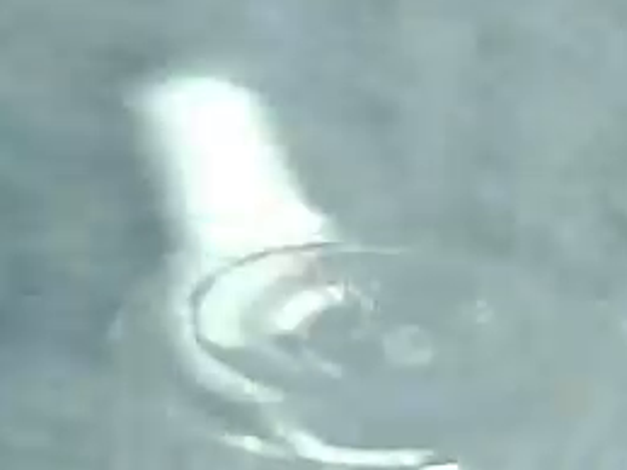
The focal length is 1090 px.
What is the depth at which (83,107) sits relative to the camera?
174 millimetres

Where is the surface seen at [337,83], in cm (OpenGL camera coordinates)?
(0.4, 2.3, -17.1)

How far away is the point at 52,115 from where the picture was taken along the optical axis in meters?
0.17

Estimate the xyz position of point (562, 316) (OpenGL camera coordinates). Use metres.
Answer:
(0.040, -0.013, -0.171)

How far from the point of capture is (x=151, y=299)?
175 mm

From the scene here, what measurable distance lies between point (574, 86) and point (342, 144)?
1.46 inches

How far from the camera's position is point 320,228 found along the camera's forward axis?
0.566ft

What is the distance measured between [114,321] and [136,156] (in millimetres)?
26

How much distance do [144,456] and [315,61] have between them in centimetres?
6.7

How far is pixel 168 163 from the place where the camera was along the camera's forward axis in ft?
0.57

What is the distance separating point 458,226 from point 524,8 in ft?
0.11

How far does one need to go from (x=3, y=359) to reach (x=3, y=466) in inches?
0.72

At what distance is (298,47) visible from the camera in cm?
17.1

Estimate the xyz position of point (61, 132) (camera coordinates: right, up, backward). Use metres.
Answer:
(-0.039, 0.016, -0.174)

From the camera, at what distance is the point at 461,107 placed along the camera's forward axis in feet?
0.56

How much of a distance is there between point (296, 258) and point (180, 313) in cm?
2.0

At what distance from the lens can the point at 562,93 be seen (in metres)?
0.17

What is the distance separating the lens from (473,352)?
165mm
